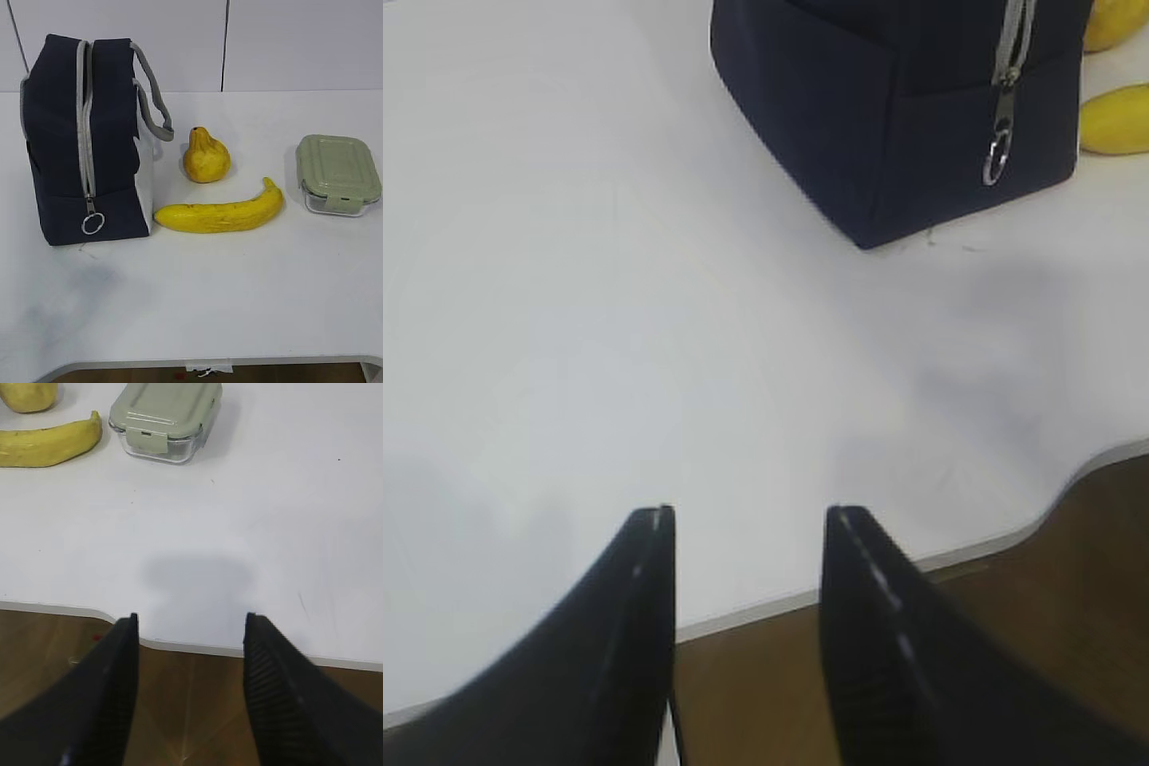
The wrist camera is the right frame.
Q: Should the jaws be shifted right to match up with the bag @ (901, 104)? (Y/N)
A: Y.
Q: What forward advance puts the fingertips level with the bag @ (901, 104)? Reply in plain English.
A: The fingertips would draw level with the bag @ (901, 104) after a forward move of 27.1 centimetres.
